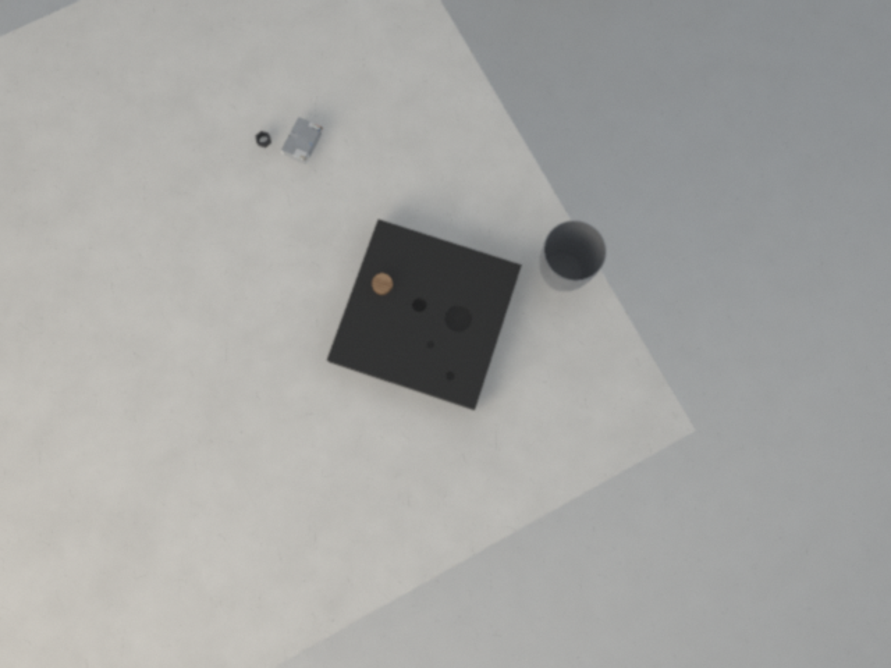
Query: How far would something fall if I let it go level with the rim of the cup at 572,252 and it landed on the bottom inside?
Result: 9.5 centimeters.
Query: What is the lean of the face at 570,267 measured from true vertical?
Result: 90 degrees.
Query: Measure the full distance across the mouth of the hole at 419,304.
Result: 1.9 centimeters.
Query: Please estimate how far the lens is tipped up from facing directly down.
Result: 11 degrees.
